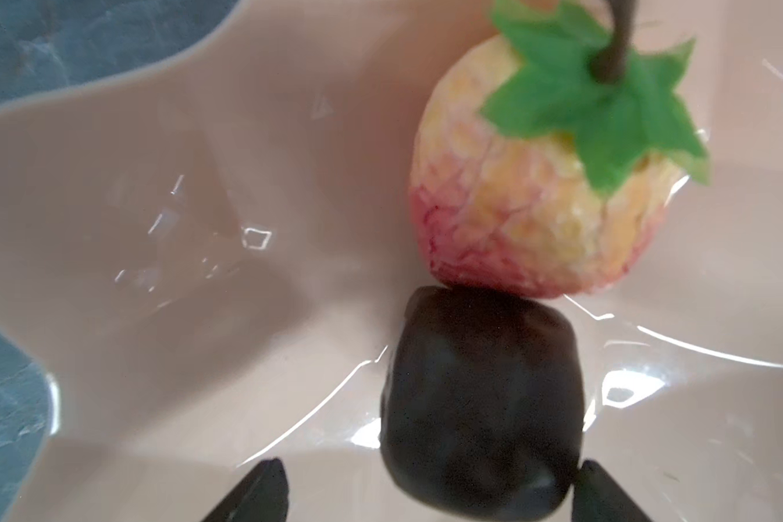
- Dragging the strawberry at pixel (x=541, y=179) to the right in the image: away from the centre or toward the centre?
= away from the centre
- To find the peach-pink wavy dish at pixel (x=131, y=228) in a copy of this photo flipped top-to-bottom, should you look on the left or right?
= left
